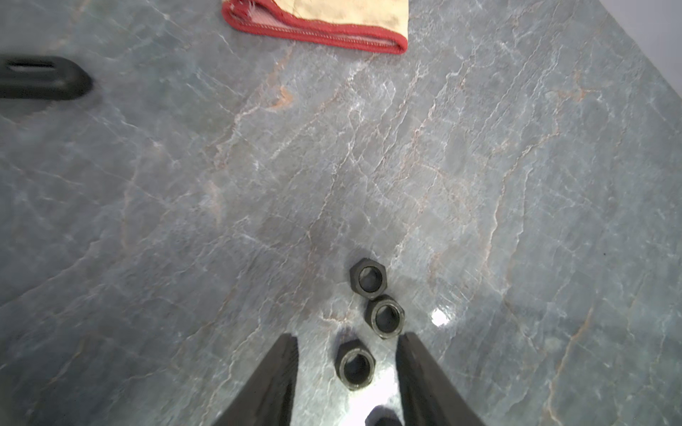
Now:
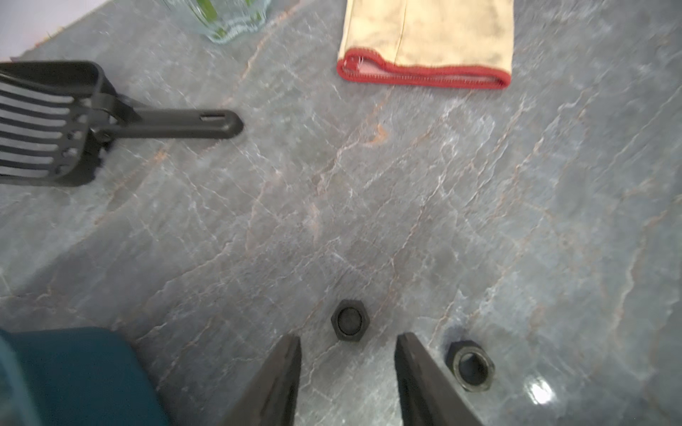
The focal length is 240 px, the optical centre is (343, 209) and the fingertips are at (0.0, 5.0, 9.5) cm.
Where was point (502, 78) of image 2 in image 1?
[400, 44]
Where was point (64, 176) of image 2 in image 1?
out of view
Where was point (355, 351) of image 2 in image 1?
[277, 332]
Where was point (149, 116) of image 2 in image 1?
out of view
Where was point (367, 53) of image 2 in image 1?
[260, 0]
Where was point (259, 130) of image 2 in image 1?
[120, 89]
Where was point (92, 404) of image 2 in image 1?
out of view
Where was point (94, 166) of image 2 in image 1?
out of view
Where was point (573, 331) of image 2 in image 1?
[460, 268]
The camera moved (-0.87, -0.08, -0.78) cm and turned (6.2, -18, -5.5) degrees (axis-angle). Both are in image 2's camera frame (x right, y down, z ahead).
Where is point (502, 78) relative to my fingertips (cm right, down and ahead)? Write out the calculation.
Match in image 1: (400, 44)
Lens distortion: small
Without the rotation = (400, 44) rotated by (-6.2, 18, 5.5) degrees = (498, 70)
Shift in y = 70 - 78 = -8 px, too small to triangulate
Estimated depth ≈ 17.1 cm
Right of the camera ≈ 11.4 cm
Down from the camera ≈ -8.7 cm
From the fingertips = (right, down, depth) - fingertips = (11.4, -8.7, 17.1) - (0.0, 5.0, 9.5) = (11.4, -13.7, 7.6) cm
Would closing now pinch that exact spot? no
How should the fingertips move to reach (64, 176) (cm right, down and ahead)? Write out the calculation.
Match in image 1: out of view, so can't triangulate
Estimated depth ≈ 18.3 cm
Right of the camera ≈ -21.4 cm
Down from the camera ≈ -2.3 cm
From the fingertips = (right, down, depth) - fingertips = (-21.4, -2.3, 18.3) - (0.0, 5.0, 9.5) = (-21.4, -7.3, 8.8) cm
Would closing now pinch that exact spot? no
